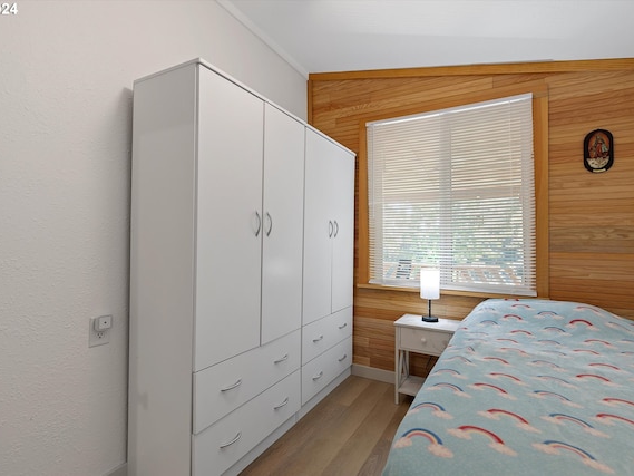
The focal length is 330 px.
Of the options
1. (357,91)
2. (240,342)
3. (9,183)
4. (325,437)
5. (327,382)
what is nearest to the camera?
(9,183)

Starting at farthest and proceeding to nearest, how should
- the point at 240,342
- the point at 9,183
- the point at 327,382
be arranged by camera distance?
the point at 327,382, the point at 240,342, the point at 9,183

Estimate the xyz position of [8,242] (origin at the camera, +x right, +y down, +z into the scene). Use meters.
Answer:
(-1.17, 0.02, 1.29)

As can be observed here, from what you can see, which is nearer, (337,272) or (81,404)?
(81,404)

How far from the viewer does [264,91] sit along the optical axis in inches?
101

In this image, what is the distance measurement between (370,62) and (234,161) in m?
1.74

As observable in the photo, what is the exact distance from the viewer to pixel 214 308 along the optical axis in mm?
1517

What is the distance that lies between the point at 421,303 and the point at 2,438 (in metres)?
2.50

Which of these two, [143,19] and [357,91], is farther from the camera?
[357,91]

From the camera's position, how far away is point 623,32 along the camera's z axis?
190cm

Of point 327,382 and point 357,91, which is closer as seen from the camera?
point 327,382

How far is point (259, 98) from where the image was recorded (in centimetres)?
178

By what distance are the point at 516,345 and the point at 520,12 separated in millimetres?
1834

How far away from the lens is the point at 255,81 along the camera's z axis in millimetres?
2486

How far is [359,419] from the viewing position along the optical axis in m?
2.25

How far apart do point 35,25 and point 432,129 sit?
247cm

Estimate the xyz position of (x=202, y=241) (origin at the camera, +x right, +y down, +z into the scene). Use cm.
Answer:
(-50, 1, 146)

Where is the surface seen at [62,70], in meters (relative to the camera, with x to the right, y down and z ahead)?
(-1.07, -0.71, 1.43)

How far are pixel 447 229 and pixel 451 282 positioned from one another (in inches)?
16.7

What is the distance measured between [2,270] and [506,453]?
176 cm

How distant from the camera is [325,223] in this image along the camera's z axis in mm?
2480

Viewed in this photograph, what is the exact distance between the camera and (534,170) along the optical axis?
233 cm

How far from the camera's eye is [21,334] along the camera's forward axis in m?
1.32
